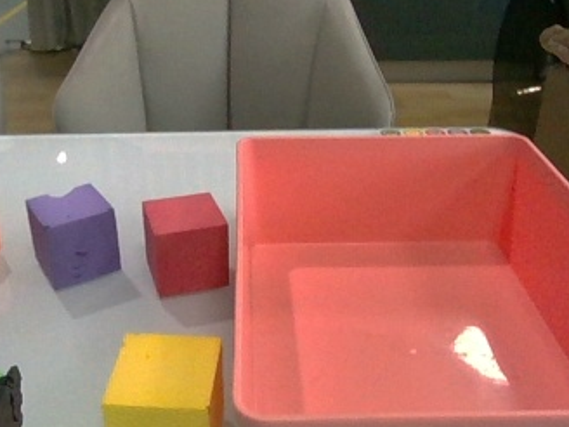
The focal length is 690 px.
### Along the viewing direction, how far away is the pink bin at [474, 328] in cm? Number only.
53.4

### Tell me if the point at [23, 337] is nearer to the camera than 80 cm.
yes

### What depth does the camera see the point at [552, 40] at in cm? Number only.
175.6

